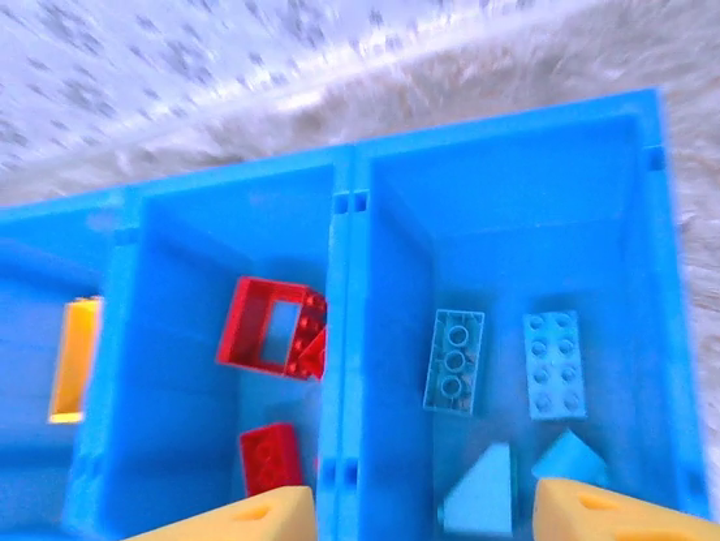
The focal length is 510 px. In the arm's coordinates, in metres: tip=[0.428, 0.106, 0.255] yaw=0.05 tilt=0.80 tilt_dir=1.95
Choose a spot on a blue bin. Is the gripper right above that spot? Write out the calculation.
Blue bin: at (341, 326)
Spot straight below the gripper: (544, 481)
Offset right in the image: about -0.080 m
Offset up in the image: about 0.075 m
Image right, in the arm's axes = (cos(yaw), sin(yaw)) = (cos(0.05), sin(0.05)) = (0.999, 0.050)
Image up, in the arm's axes = (-sin(yaw), cos(yaw)) = (-0.050, 0.999)
Move = offset right * image right + offset up * image up = -0.080 * (0.999, 0.050) + 0.075 * (-0.050, 0.999) = (-0.084, 0.071) m
Target = tip + move = (0.428, 0.106) + (-0.084, 0.071) = (0.344, 0.177) m
Length of the move = sqrt((-0.084)^2 + 0.071^2) = 0.110 m
Lined up (within 0.02 m)? 0.110 >= 0.02, so no
